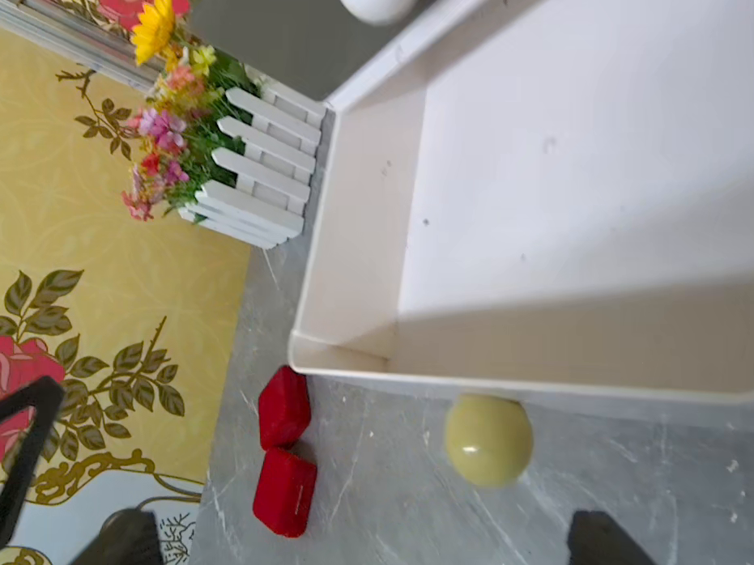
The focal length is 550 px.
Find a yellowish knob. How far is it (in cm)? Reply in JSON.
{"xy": [487, 442], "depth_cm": 17.2}
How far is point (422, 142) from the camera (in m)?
0.287
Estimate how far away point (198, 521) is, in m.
0.602
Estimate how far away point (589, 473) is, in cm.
25.0
